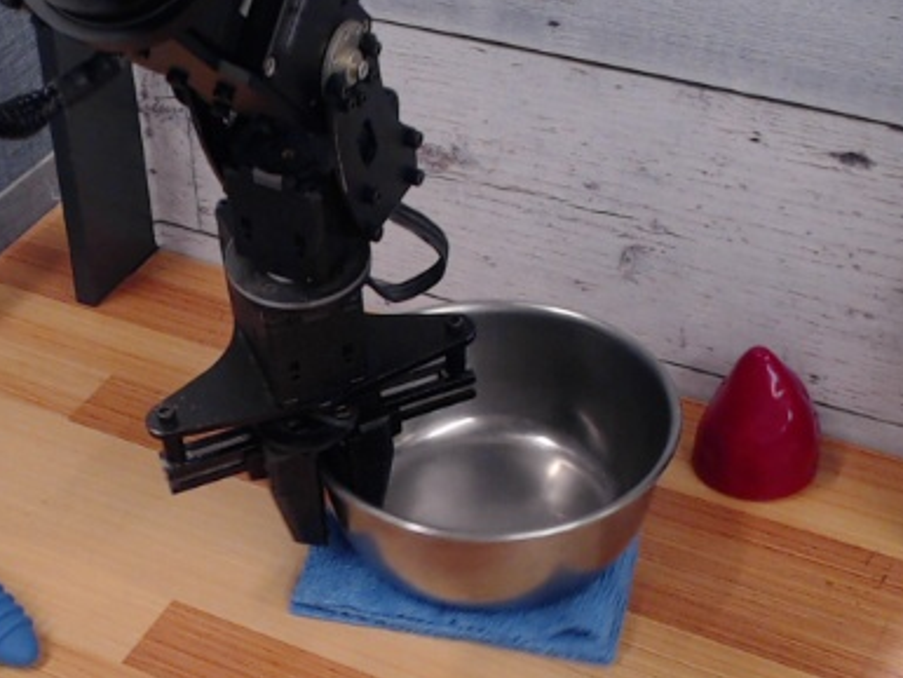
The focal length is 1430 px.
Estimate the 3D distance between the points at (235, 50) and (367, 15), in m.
0.053
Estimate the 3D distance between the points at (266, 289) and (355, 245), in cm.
2.8
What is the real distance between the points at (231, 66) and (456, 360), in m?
0.162
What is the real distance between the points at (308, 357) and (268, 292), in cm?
3.0
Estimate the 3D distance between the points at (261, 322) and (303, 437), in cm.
5.0
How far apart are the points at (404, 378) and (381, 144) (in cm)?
9.9
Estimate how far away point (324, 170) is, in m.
0.357
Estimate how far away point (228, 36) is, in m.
0.293
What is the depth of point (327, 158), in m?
0.360
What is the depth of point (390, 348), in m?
0.429
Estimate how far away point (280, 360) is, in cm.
40.1
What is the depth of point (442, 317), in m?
0.436
